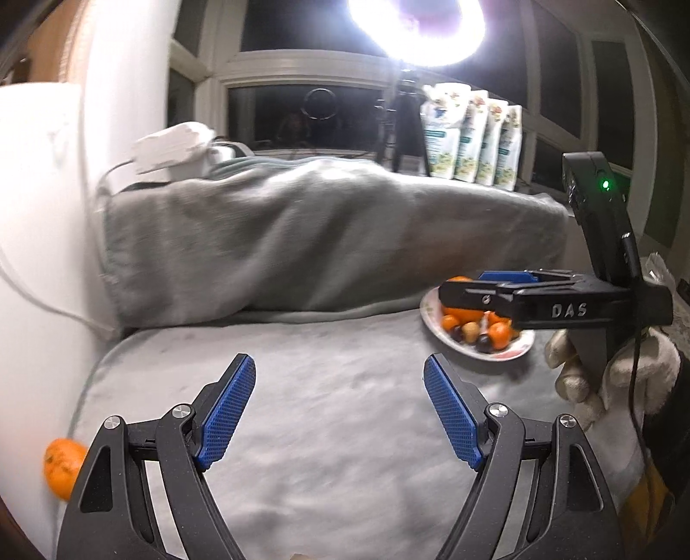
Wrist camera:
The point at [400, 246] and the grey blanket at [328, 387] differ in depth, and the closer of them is the grey blanket at [328, 387].
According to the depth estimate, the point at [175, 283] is 30.8cm from the camera.
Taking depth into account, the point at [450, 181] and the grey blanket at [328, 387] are 34.0cm apart.
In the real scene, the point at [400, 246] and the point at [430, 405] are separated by 20.5cm, point to point.
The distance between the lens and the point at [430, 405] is 25.3cm.
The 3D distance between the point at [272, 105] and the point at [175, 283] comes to 90.8cm.
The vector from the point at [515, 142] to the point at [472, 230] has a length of 35.1cm.
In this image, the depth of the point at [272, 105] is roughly 85.8cm.
